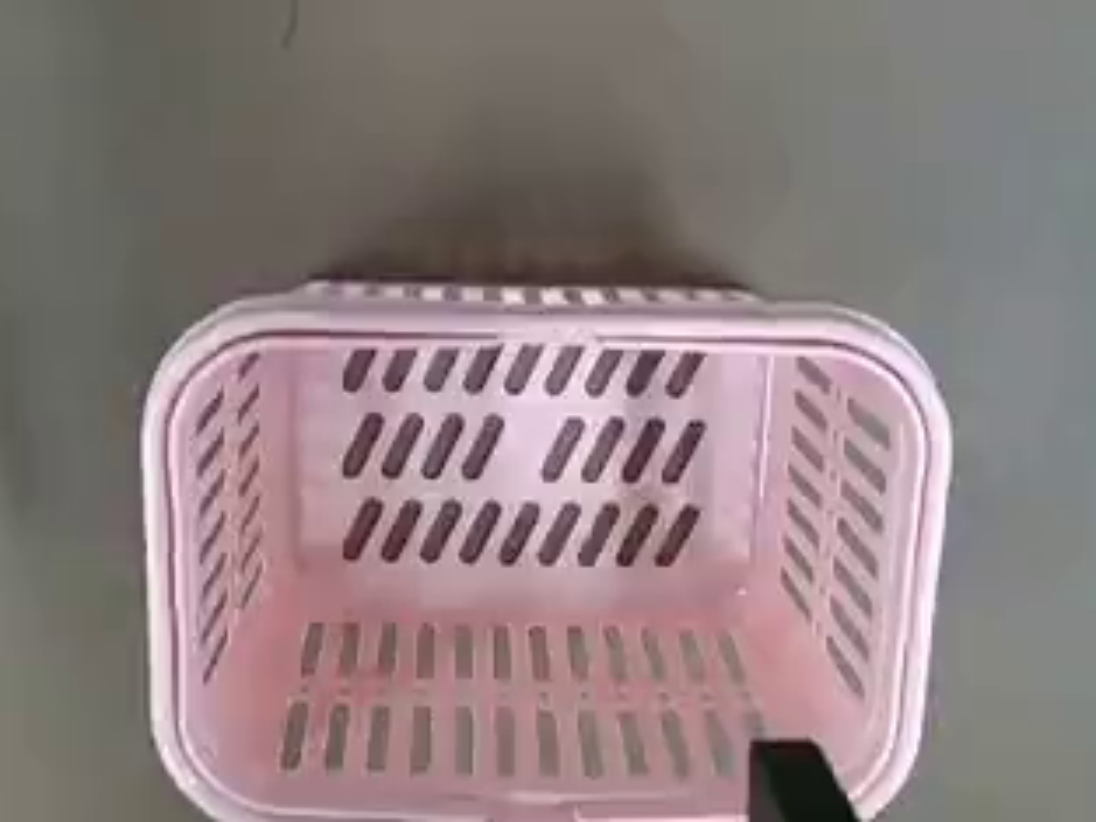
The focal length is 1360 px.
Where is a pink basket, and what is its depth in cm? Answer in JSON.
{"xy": [498, 554], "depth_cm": 63.0}
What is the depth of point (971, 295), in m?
0.598
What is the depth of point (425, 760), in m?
0.528
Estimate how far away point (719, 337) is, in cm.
45.0
